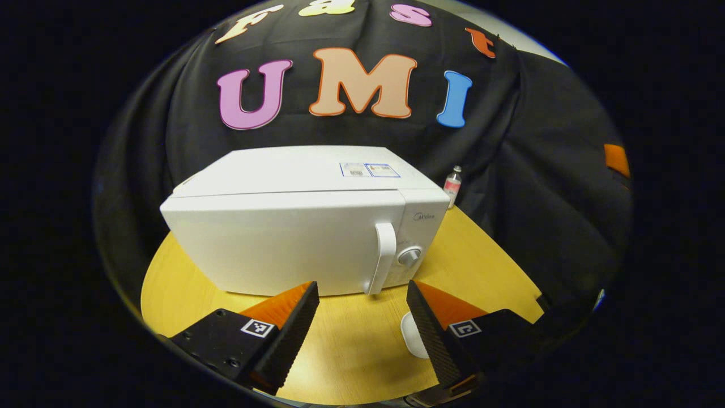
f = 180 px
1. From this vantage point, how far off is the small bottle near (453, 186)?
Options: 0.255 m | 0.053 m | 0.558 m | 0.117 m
0.558 m
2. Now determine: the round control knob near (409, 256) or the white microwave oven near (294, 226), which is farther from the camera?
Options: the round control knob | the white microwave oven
the round control knob
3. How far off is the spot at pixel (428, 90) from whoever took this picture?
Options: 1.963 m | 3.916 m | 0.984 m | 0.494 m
0.494 m
